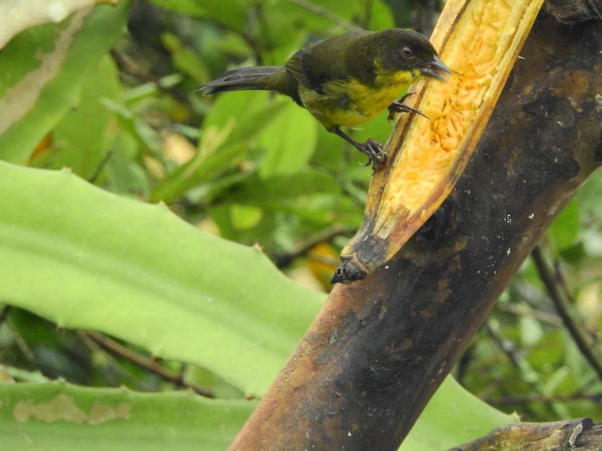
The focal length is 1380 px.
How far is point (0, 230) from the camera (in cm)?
70.7
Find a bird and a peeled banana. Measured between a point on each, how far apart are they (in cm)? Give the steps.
Bird: at (348, 78), depth ≈ 83.0 cm
Peeled banana: at (472, 65), depth ≈ 61.9 cm
Gap across the image ≈ 6.2 cm
Depth gap = 83.0 - 61.9 = 21.1 cm
Total distance = sqrt(gap across the image^2 + depth gap^2) = sqrt(6.2^2 + 21.1^2) = 22.0 cm
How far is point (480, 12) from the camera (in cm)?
62.0
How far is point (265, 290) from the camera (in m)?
0.71
